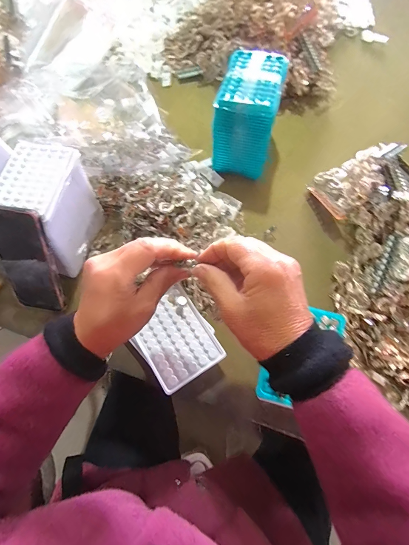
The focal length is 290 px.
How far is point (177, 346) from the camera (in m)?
0.40
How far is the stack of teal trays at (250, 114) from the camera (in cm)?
50.1
